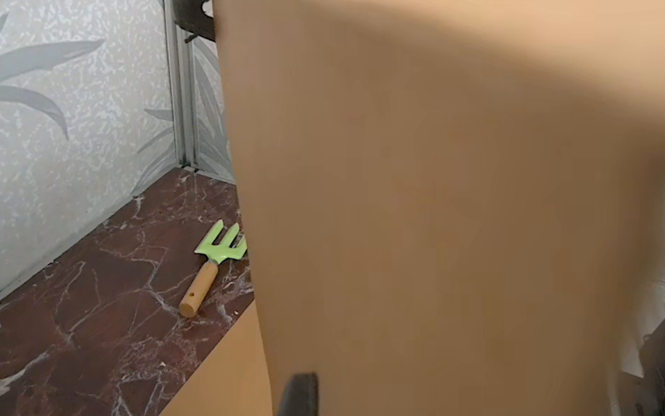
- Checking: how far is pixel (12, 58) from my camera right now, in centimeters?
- Roughly 57.3 centimeters
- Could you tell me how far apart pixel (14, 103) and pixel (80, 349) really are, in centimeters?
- Roughly 30.3 centimeters
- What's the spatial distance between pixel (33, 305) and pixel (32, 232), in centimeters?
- Roughly 11.6 centimeters
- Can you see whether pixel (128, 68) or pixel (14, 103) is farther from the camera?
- Pixel (128, 68)
